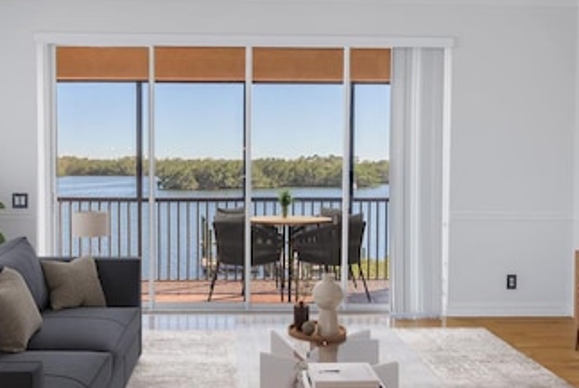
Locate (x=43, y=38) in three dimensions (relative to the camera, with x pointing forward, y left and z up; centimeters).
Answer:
(558, 213, 135)

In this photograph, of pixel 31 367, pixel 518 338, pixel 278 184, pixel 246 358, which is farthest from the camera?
pixel 278 184

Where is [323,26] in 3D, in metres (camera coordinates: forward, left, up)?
(5.85, -0.29, 1.48)

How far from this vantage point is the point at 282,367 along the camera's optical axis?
318 cm

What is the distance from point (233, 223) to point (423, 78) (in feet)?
7.06

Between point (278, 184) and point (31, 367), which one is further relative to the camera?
point (278, 184)

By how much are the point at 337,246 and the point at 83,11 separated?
309 cm

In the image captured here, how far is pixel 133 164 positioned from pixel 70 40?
1257mm

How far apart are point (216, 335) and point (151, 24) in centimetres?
271

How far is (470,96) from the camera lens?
5991 mm

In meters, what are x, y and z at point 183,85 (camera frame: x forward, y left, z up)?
(6.03, 0.98, 1.00)

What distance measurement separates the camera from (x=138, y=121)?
6.11m

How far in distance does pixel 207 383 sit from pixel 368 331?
3.51ft

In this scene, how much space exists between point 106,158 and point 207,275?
164 cm

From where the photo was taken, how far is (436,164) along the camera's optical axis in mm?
6069

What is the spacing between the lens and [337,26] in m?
5.85

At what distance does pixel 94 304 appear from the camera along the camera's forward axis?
420 cm

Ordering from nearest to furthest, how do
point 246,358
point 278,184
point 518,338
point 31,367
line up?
point 31,367
point 246,358
point 518,338
point 278,184

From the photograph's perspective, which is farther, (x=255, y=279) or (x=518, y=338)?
(x=255, y=279)

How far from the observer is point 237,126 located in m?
6.15

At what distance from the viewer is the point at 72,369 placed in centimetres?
285

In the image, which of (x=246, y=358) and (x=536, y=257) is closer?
(x=246, y=358)

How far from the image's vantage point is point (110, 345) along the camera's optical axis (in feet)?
11.0
